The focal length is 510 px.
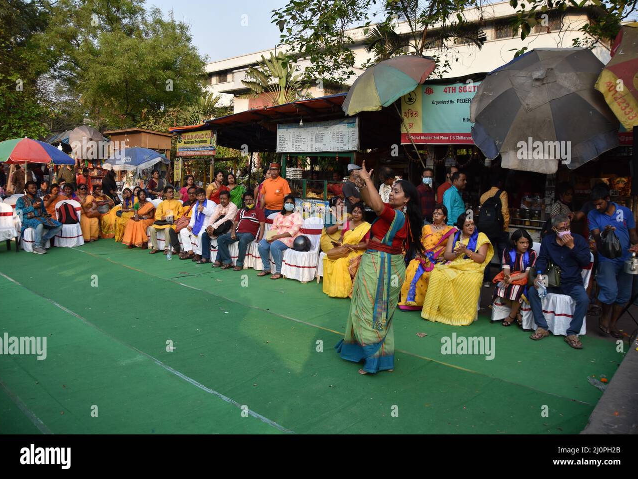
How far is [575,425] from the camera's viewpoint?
386 centimetres

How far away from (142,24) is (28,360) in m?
23.3

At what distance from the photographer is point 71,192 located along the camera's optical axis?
12.1 metres

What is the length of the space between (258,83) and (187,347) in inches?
735

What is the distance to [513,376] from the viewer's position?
4.75 m

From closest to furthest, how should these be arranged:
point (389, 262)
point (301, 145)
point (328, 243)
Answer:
1. point (389, 262)
2. point (328, 243)
3. point (301, 145)

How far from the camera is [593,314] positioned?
664 cm

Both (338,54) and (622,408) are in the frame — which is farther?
(338,54)

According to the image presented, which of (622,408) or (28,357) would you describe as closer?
(622,408)

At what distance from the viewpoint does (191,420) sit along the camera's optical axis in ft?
12.6

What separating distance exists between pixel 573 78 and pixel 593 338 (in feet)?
10.7

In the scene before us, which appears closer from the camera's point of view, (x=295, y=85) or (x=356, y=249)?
(x=356, y=249)

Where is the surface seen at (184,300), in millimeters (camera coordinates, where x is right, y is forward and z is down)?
(-1900, 7227, 861)

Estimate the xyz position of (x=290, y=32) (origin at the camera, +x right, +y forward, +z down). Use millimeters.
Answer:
(-632, 11502, -4657)

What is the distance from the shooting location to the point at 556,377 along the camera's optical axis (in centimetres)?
474

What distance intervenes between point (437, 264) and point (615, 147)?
2.92 metres

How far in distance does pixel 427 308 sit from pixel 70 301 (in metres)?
4.86

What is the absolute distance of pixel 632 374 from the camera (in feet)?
13.9

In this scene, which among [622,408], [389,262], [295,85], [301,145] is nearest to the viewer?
[622,408]

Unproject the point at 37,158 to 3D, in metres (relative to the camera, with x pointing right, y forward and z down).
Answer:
(-6.89, 12.50, -1.99)

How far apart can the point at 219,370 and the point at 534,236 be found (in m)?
5.78

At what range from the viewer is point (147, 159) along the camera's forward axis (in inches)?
630
